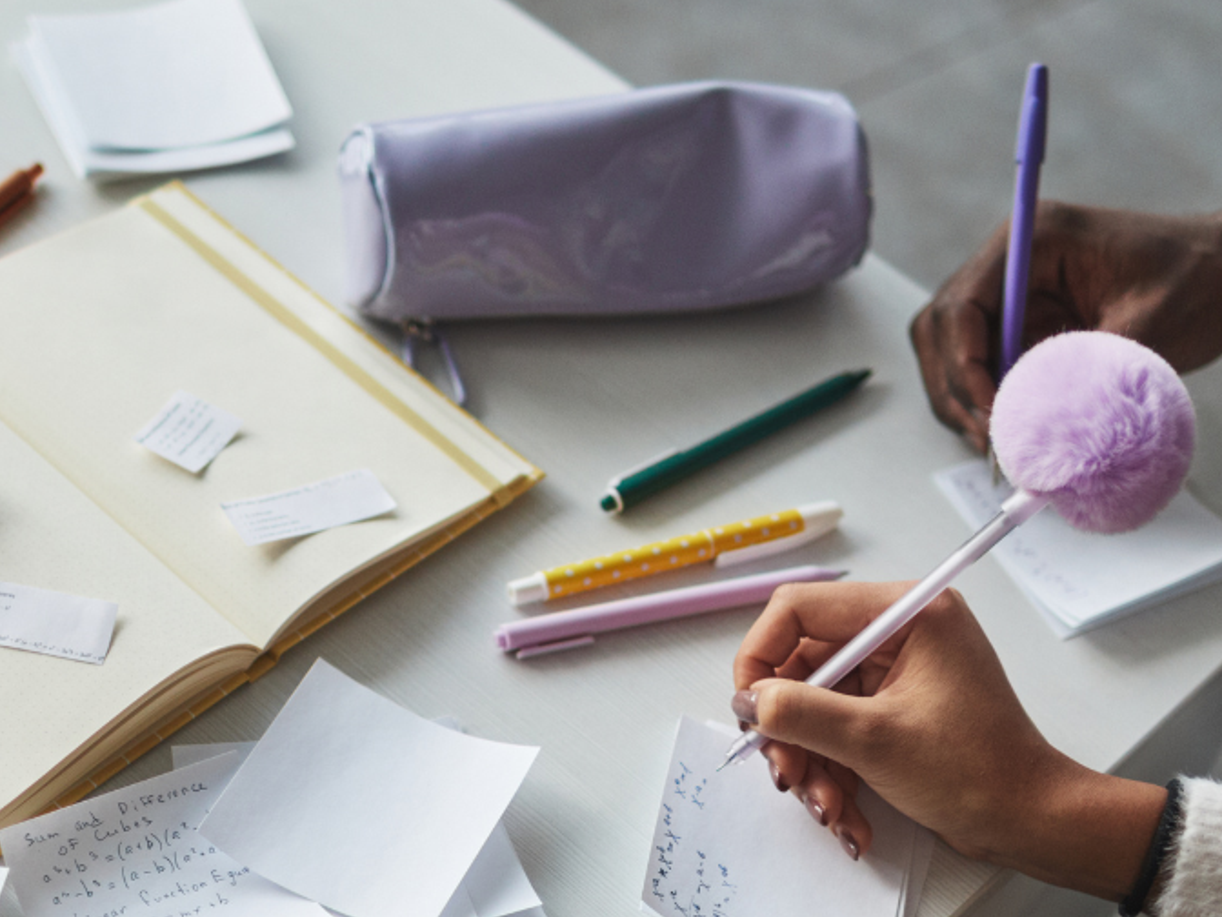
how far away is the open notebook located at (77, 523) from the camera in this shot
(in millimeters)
About 895 millimeters from the camera.
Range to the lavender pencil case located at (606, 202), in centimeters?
Estimated at 97.5 centimeters.
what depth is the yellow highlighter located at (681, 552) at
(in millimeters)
It's 928 millimeters away.
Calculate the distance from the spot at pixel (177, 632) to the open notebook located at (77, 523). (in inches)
About 2.3 inches, straight-line.
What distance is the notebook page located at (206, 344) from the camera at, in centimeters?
95.6 centimeters.
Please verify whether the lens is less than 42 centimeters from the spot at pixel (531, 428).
nope
